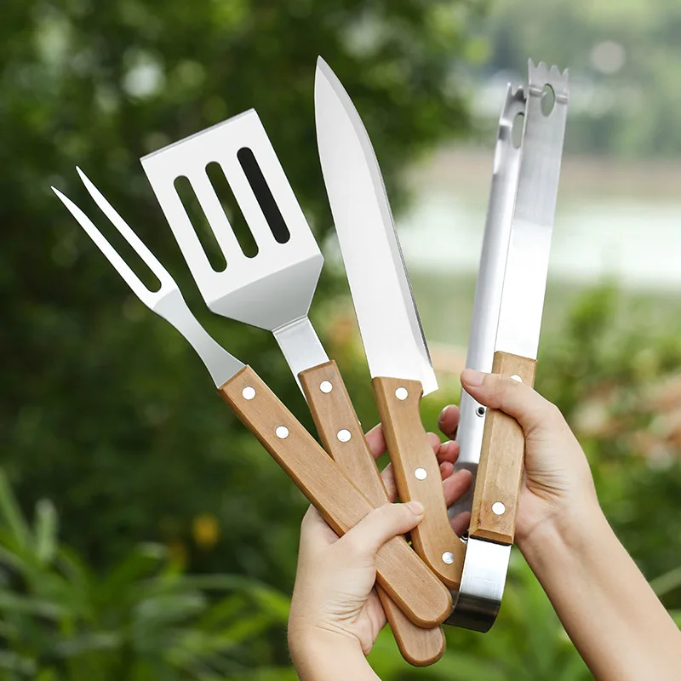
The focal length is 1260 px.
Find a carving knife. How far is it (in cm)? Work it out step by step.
Location: (383, 317)
Opposite edges: (323, 61), (451, 589)
Span in the image = √((451 - 323)² + (589 - 61)²) = 543 px
Real span ≈ 33.8 cm
Depth = focal length × real span / span in the image = 1260 × 33.8 / 543 = 78.4 cm
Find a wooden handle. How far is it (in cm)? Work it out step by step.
Location: (369, 483)
Opposite edges: (318, 366), (426, 665)
Span in the image = √((426 - 318)² + (665 - 366)²) = 318 px
Real span ≈ 19.2 cm
Depth = focal length × real span / span in the image = 1260 × 19.2 / 318 = 76.1 cm
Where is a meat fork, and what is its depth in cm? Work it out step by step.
Location: (270, 420)
Opposite edges: (55, 189), (440, 621)
Span in the image = √((440 - 55)² + (621 - 189)²) = 579 px
Real span ≈ 33.8 cm
Depth = focal length × real span / span in the image = 1260 × 33.8 / 579 = 73.6 cm
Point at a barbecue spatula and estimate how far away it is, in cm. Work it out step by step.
Location: (273, 297)
Opposite edges: (201, 135), (439, 655)
Span in the image = √((439 - 201)² + (655 - 135)²) = 572 px
Real span ≈ 34.1 cm
Depth = focal length × real span / span in the image = 1260 × 34.1 / 572 = 75.1 cm
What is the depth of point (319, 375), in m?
0.764
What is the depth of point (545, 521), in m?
0.770
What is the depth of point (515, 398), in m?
0.732
